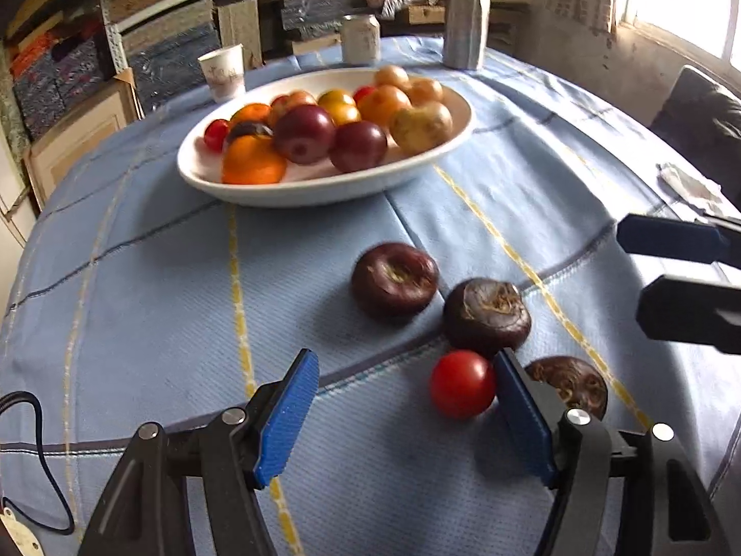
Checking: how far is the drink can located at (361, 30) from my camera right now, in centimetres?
38.2 cm.

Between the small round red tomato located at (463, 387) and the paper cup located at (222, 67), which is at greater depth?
The paper cup.

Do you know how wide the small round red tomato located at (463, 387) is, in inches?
0.9 in.

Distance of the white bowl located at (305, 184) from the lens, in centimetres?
15.3 cm.

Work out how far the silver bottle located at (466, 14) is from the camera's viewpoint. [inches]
13.9 in.

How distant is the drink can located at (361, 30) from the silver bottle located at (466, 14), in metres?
0.167 m.

